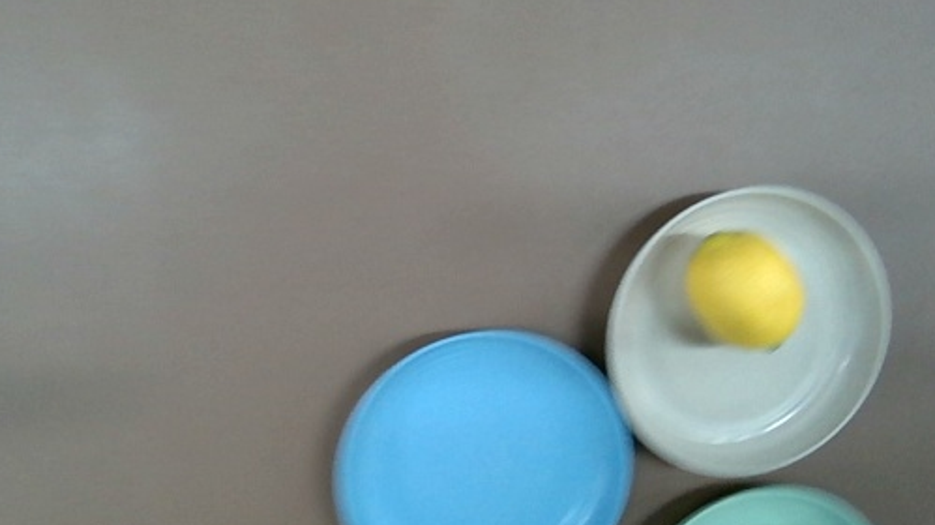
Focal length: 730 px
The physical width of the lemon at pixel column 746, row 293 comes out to 7.3 centimetres.
